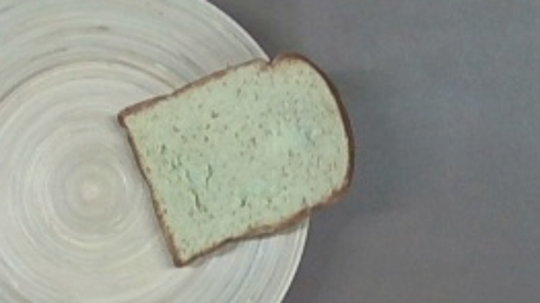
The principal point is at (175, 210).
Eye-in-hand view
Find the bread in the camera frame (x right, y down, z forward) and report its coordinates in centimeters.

(4.2, -3.6, 52.4)

